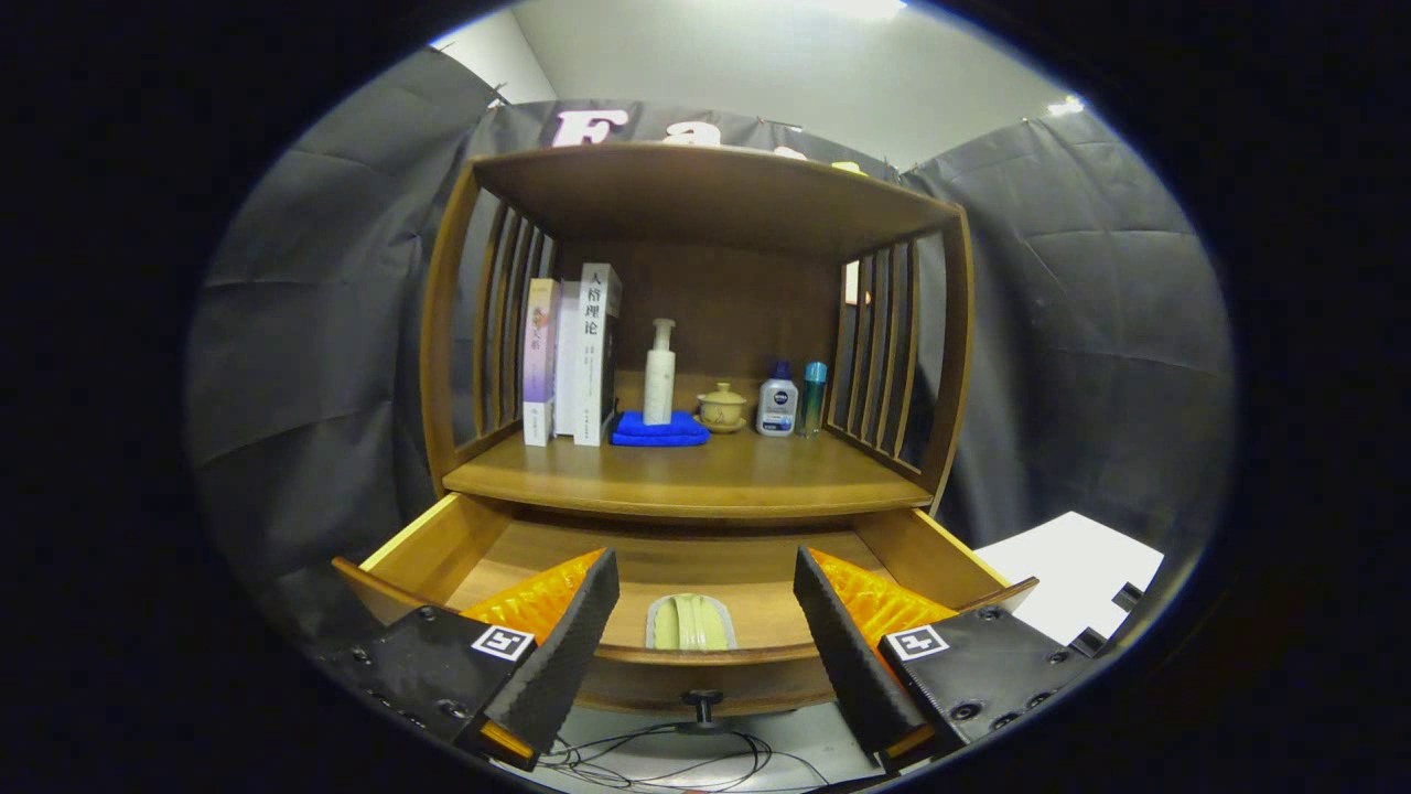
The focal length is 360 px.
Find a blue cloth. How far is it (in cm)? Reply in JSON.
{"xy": [684, 433], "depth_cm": 49.8}
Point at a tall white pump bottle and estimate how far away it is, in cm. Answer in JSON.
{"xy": [658, 384], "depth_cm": 53.1}
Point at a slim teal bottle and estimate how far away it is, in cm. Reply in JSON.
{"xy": [816, 373], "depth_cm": 56.3}
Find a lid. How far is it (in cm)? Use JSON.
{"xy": [722, 395], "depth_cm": 57.5}
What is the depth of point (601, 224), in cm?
47.0
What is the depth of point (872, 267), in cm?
49.2
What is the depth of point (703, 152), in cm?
25.7
